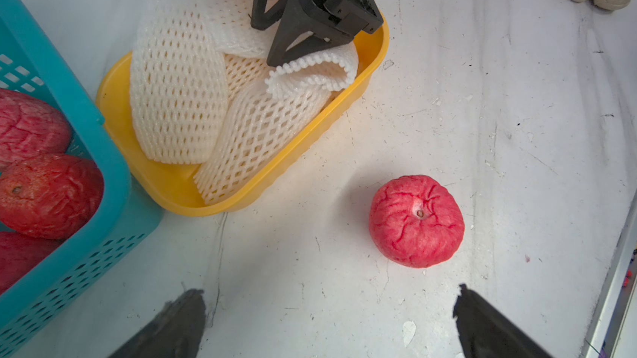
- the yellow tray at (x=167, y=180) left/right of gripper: left
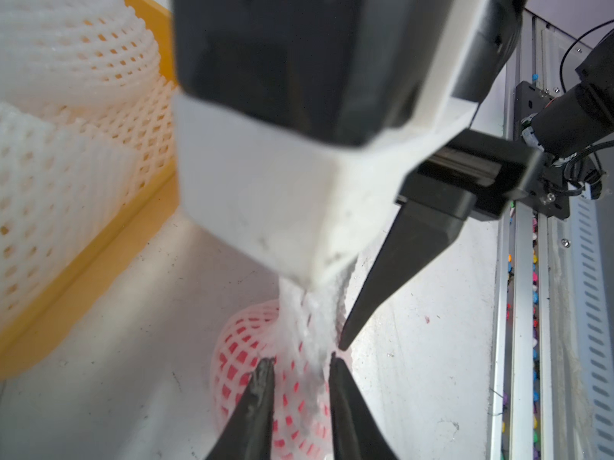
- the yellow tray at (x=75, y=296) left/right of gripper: left
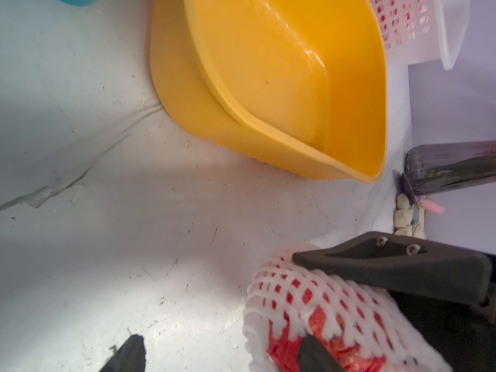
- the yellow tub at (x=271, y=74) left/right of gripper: right
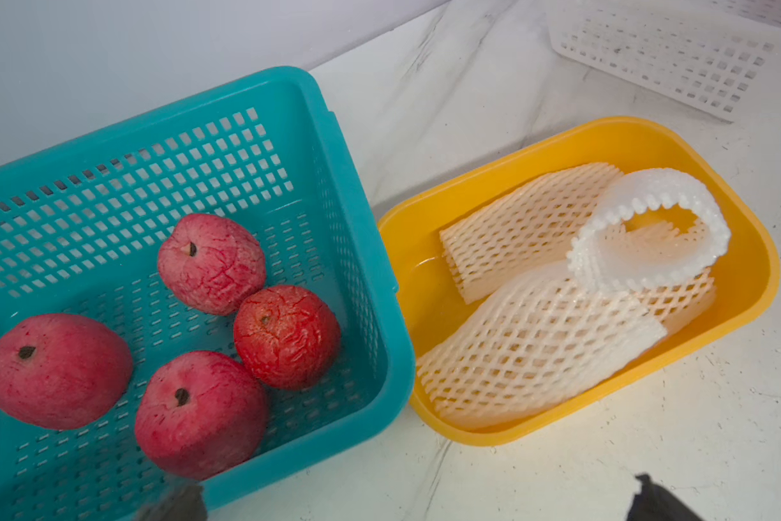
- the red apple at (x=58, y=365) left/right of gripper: left
